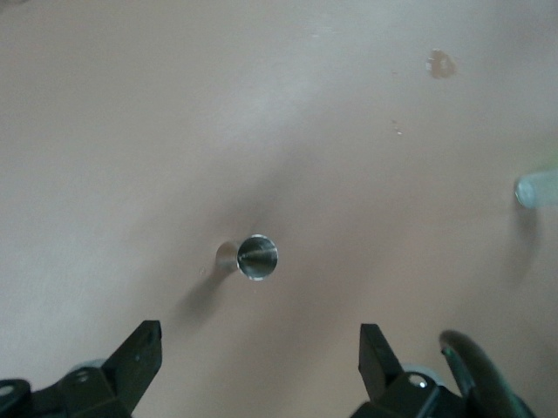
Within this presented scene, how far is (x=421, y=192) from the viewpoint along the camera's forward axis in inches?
24.66

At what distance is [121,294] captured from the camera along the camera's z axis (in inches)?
16.48

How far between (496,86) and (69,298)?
0.893 metres

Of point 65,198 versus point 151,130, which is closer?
point 65,198

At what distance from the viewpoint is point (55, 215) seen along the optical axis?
15.74 inches

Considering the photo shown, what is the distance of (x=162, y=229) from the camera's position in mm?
445

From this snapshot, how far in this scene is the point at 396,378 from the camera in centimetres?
11.2

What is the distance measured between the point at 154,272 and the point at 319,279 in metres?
0.242

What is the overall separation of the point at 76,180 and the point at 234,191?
7.83 inches

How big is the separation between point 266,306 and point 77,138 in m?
0.333

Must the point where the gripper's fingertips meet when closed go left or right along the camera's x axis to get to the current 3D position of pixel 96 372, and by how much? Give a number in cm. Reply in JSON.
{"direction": "left", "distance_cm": 5.0}

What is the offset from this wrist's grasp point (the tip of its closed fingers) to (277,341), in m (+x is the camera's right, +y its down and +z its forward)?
(0.005, 0.126, 0.326)

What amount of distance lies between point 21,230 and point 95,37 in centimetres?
26.0

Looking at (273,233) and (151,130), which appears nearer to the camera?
(151,130)

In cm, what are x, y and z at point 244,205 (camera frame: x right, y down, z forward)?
(-5.4, -1.1, 49.2)

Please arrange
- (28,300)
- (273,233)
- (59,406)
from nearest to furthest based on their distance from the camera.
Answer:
(59,406) → (28,300) → (273,233)

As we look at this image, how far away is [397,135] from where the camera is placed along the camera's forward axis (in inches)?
24.33

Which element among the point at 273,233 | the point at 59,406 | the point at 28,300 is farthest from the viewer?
the point at 273,233

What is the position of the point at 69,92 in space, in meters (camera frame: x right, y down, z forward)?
(-0.265, -0.150, 0.419)

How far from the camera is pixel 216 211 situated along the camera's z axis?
47.5 cm

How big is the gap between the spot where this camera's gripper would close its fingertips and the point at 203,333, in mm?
318

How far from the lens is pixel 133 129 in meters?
0.444

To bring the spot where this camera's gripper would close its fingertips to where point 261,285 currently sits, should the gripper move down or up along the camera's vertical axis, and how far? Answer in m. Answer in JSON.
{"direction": "down", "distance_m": 0.043}

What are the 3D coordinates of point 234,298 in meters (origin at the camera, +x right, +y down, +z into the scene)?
(-0.066, 0.120, 0.472)

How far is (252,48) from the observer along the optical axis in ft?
1.714

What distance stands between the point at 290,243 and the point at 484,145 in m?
0.493
